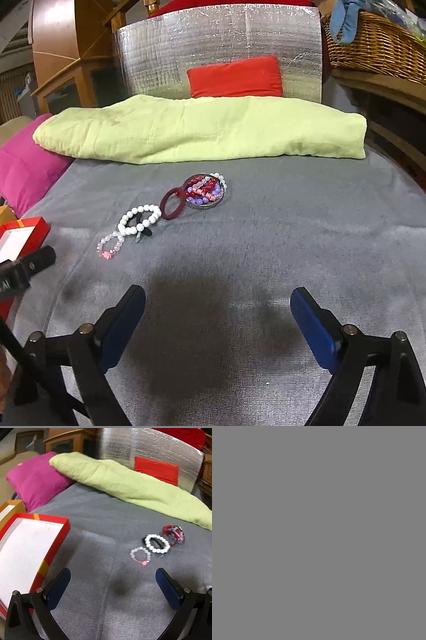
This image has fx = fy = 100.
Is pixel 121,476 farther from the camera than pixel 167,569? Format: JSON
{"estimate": true}
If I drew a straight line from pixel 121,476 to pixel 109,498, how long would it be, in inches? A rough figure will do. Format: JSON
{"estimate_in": 4}
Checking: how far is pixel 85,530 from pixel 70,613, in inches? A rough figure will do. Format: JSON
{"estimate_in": 8}
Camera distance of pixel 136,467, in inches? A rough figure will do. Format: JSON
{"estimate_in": 28}
